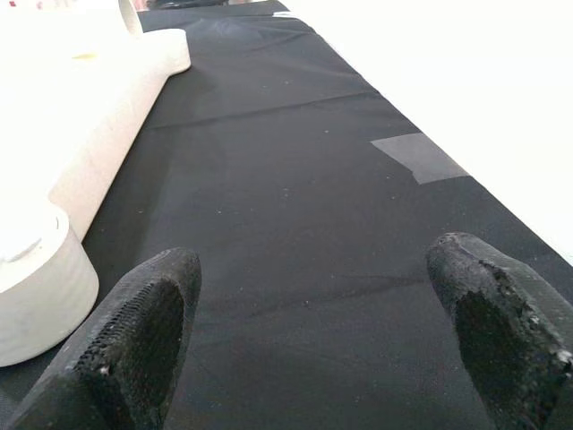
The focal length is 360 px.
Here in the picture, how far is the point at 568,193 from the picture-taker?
0.704 feet

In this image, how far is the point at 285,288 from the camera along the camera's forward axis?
0.20 metres

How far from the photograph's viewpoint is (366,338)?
173mm

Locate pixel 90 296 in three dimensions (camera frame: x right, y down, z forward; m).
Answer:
(-0.094, 0.042, 0.177)

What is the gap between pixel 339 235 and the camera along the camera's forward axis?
23.4 centimetres

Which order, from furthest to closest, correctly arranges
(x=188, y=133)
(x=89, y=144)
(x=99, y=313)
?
(x=188, y=133) → (x=89, y=144) → (x=99, y=313)

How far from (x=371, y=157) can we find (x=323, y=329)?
17.7 centimetres

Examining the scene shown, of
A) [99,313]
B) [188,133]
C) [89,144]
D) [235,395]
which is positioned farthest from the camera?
[188,133]

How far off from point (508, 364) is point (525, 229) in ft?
0.63

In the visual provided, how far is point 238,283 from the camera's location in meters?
0.21

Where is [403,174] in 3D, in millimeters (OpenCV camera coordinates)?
(94, -29, 286)

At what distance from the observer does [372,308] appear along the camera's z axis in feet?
0.61

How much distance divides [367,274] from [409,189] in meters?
0.09

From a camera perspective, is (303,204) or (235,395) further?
(303,204)

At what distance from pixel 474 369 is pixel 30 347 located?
17.1cm

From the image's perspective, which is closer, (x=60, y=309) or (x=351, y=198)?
(x=60, y=309)

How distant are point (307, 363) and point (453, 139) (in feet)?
0.81

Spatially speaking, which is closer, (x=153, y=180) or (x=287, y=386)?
(x=287, y=386)

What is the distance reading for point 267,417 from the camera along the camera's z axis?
0.484 feet

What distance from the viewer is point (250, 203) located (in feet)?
0.88

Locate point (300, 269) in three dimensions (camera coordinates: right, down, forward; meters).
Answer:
(0.009, 0.034, 0.212)

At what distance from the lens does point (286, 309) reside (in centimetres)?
18.9
